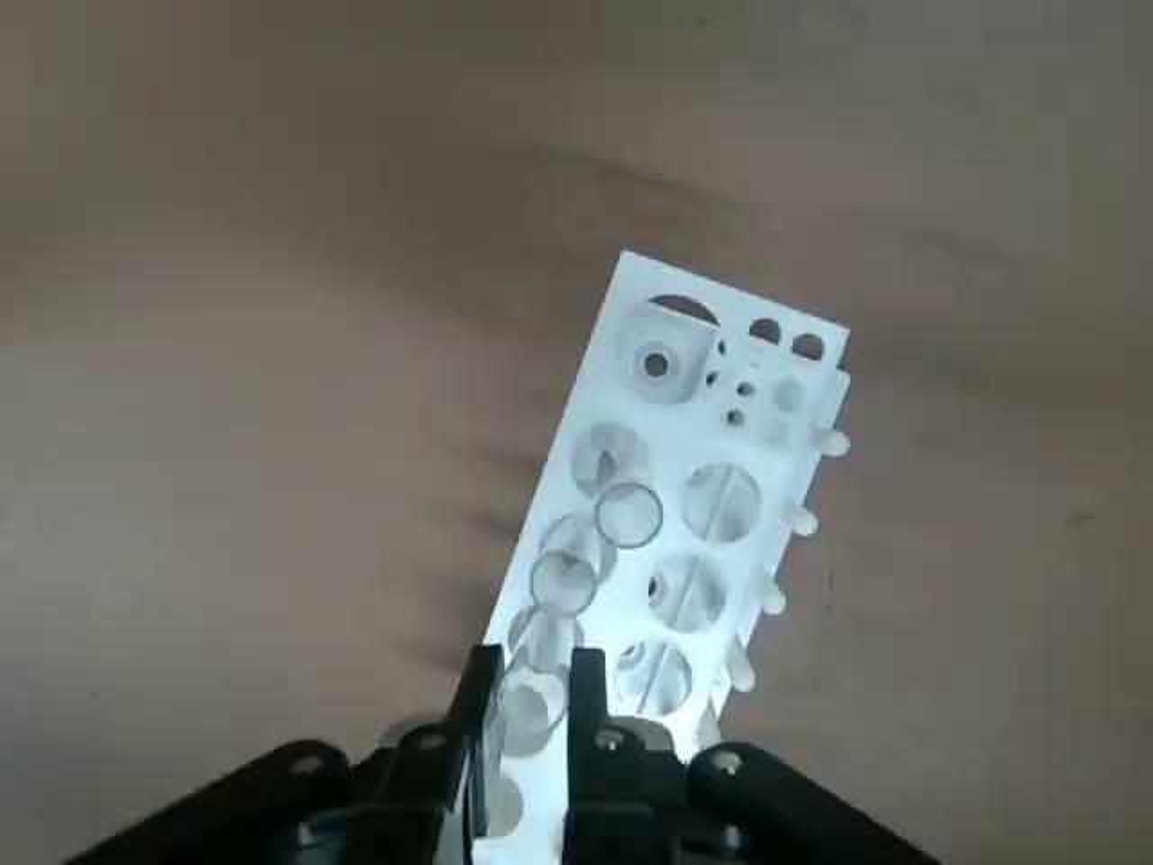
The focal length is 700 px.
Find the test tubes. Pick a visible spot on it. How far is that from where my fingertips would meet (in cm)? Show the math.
Where the fingertips would meet: at (540, 680), depth: about 15.6 cm
Test tubes: at (627, 512), depth: about 18.4 cm
Forward = object depth - fingertip depth = 18.4 - 15.6 = 2.8 cm
Right of the fingertips: about 2.1 cm
Down from the fingertips: about -3.4 cm
Distance = sqrt(forward^2 + right^2 + down^2) = sqrt(2.8^2 + 2.1^2 + (-3.4)^2) = 4.9 cm
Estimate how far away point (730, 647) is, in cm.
18.7
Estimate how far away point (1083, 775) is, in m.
0.294
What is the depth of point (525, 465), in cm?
29.8
